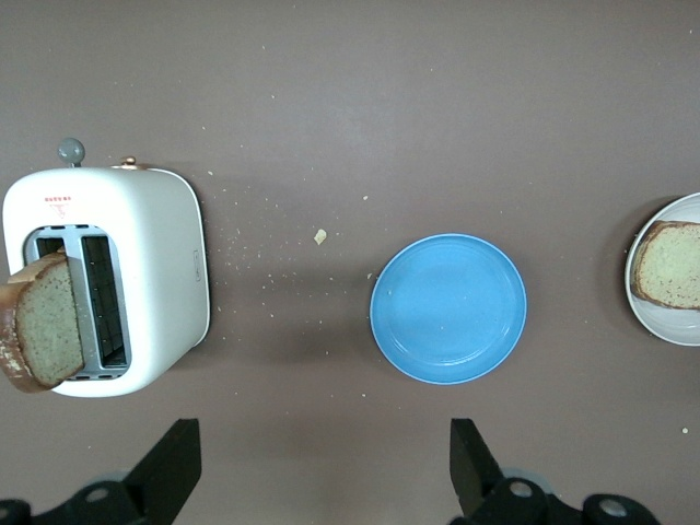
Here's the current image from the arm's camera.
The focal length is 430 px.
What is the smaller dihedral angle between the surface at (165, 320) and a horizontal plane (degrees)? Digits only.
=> 84
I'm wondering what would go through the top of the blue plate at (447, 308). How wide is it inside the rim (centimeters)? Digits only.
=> 18.8
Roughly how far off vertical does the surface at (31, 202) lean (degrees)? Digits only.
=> 87
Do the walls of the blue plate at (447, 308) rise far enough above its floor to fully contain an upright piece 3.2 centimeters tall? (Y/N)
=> N.
